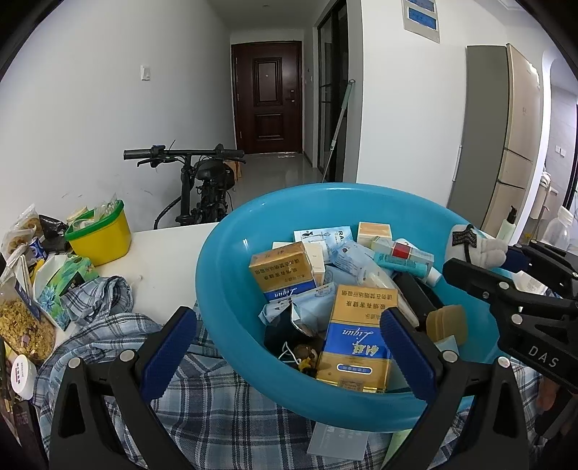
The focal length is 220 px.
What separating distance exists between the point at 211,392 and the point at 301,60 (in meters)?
4.199

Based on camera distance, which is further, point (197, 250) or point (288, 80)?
point (288, 80)

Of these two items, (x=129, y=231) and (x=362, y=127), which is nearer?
(x=129, y=231)

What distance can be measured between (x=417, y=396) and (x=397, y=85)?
162.2 cm

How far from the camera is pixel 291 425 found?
5.91 inches

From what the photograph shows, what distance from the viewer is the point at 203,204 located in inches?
47.41

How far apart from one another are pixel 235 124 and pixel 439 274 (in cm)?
404.7

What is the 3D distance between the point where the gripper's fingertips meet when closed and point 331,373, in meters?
0.069

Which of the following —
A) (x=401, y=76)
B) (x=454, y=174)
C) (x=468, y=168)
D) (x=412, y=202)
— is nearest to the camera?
(x=412, y=202)

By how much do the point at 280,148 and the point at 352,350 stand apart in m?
4.076

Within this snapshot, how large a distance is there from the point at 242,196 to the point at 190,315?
2461 mm

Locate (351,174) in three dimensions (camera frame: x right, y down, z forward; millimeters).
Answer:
(467, -512, 1541)

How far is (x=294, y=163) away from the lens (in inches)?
137.63

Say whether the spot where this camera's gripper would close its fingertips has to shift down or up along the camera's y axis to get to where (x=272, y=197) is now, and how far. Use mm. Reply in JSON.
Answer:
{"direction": "up", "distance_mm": 99}

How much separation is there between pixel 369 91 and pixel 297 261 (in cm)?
142.4

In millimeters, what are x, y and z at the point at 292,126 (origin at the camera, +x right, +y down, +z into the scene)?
(74, -2089, 3551)

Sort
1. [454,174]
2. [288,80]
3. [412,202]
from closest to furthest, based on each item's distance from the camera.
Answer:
[412,202], [454,174], [288,80]

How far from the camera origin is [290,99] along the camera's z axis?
10.674ft

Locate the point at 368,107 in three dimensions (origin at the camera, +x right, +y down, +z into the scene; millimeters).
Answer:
(513, -874, 1160)

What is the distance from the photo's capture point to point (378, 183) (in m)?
1.484

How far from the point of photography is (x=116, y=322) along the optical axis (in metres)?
0.189

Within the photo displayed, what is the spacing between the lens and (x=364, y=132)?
1.266 metres

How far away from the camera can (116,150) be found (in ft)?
2.239

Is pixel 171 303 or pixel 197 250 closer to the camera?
pixel 171 303

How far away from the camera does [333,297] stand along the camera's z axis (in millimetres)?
196

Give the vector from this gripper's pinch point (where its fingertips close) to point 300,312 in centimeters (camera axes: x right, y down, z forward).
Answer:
(1.1, 2.8, 6.7)

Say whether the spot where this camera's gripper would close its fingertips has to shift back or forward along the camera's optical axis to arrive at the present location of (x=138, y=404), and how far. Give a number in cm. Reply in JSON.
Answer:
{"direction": "back", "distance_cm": 9.0}
